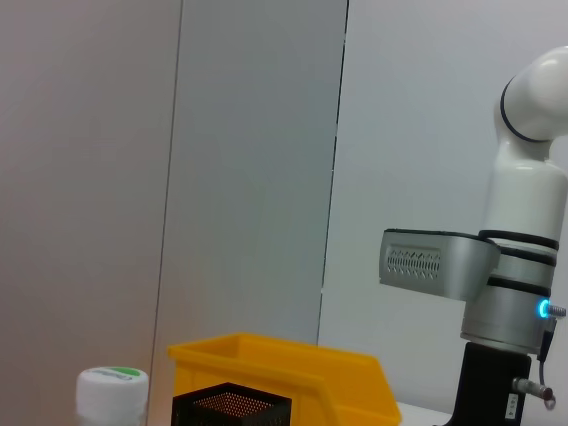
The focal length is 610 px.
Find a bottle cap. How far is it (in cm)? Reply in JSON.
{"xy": [111, 392], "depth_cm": 27.8}
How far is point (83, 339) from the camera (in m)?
0.608
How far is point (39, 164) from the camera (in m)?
0.547
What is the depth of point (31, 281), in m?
0.552
